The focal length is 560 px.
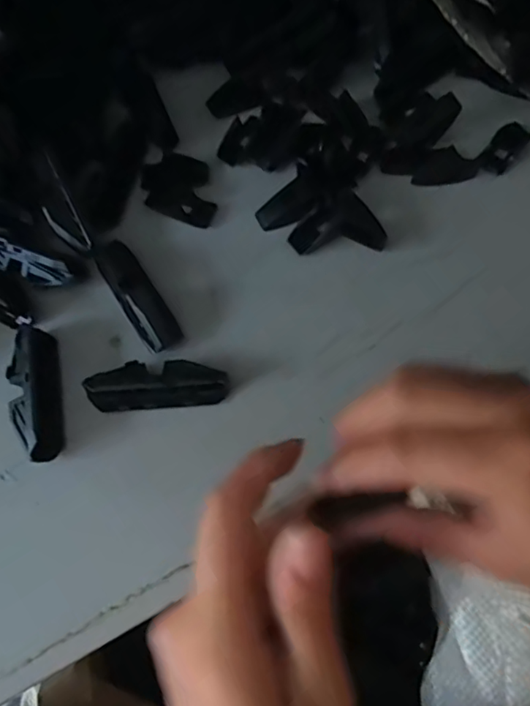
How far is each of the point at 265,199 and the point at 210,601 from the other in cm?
24.0

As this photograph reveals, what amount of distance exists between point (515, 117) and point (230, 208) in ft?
0.64

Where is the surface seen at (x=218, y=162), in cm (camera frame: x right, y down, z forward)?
(-2.9, -12.0, 35.2)

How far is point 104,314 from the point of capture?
317 millimetres

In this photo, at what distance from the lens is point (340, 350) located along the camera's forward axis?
1.021ft

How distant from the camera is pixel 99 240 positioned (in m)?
0.33

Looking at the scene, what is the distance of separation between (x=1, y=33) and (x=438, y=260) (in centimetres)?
27.0

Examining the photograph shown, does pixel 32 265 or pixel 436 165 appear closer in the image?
pixel 32 265

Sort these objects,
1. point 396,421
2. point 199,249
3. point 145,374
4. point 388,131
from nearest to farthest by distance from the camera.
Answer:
point 396,421 < point 145,374 < point 199,249 < point 388,131

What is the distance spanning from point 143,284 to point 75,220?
0.05m

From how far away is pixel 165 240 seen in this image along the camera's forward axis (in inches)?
13.12

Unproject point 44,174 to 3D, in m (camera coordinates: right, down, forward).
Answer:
(-0.124, -0.101, 0.314)

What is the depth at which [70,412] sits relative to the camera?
29.6cm

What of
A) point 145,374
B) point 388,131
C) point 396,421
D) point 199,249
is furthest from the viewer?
point 388,131

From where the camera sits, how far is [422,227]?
1.118ft

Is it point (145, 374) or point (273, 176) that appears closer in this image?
point (145, 374)

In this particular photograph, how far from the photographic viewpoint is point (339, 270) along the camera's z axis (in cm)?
32.8

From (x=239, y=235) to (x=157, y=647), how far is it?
0.737ft

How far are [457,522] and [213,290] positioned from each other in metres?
0.18

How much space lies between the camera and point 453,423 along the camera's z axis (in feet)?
0.61

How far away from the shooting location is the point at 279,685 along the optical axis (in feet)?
0.57

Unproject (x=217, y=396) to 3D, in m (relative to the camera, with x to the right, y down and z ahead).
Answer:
(-0.025, 0.023, 0.297)

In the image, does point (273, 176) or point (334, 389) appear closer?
point (334, 389)
